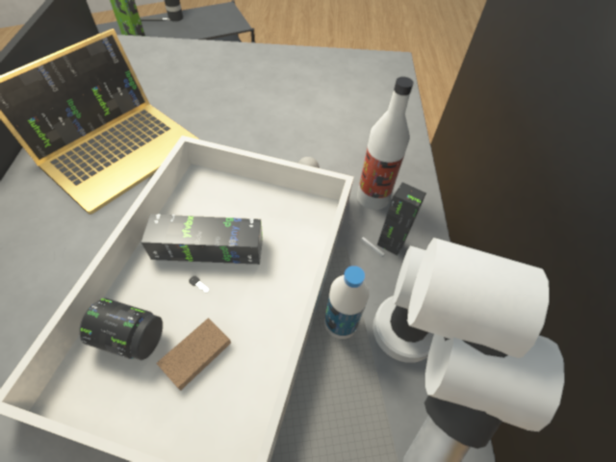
Of the box at (203,239) and the laptop at (88,120), the one with the larger depth is the laptop.
Between the bottle at (346,303) and the point at (148,276), the one more in the foreground is the bottle at (346,303).
As the crow flies, the box at (203,239) to the point at (148,276) is 14 centimeters.
Of the jar at (120,329) and the point at (121,154), the lower depth value goes to the jar at (120,329).
